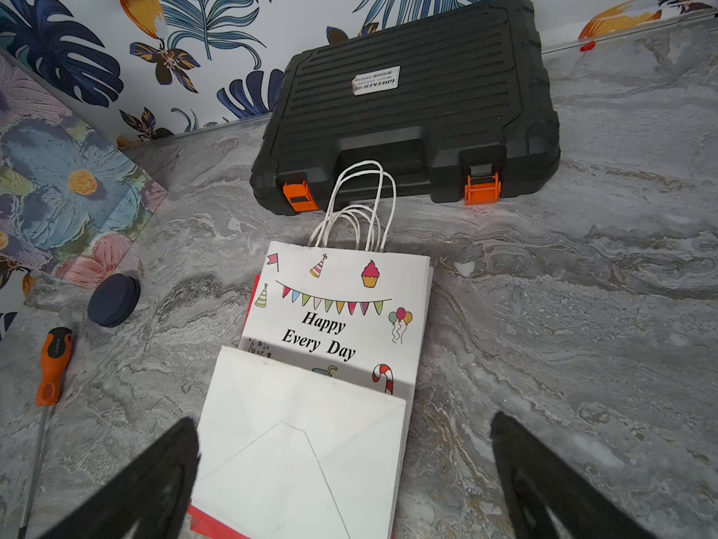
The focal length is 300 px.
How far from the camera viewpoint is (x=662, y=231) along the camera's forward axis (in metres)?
0.31

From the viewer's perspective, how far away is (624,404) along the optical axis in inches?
10.34

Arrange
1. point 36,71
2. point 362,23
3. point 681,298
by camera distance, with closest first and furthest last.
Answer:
point 681,298, point 362,23, point 36,71

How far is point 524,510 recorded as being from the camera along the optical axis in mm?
84

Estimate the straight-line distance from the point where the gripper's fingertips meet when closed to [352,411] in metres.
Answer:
0.20

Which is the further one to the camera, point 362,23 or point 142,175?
point 142,175

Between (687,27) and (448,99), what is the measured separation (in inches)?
13.42

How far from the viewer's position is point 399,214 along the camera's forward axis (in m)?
0.41

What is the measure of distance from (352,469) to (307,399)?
6.9 centimetres

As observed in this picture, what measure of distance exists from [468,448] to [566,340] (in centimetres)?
13.2

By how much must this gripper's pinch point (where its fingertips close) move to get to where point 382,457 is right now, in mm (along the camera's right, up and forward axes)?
(23, -103, 169)

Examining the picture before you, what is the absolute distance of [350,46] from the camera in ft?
1.58

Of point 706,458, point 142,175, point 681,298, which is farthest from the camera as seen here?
point 142,175

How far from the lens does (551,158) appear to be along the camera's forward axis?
0.31 metres

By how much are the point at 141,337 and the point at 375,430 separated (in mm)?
388

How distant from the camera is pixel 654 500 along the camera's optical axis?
0.23 m

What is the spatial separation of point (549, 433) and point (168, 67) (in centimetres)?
78.9

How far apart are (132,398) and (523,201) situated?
22.13 inches

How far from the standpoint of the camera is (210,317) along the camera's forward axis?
0.43 m

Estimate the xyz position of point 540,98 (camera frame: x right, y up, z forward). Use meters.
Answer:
(0.193, 0.169, 0.324)

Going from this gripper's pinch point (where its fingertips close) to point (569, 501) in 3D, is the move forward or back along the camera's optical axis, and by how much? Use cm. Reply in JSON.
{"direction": "back", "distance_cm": 2.9}

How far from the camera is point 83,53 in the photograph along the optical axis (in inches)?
21.80

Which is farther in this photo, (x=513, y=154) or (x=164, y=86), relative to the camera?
(x=164, y=86)

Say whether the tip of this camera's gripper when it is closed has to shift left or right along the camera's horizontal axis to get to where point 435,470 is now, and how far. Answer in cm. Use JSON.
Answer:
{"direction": "right", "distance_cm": 7.3}

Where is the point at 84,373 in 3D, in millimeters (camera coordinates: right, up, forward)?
(-421, -149, 448)

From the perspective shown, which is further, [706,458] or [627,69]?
[627,69]

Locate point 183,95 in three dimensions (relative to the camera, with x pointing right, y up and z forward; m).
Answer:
(-0.372, 0.343, 0.618)
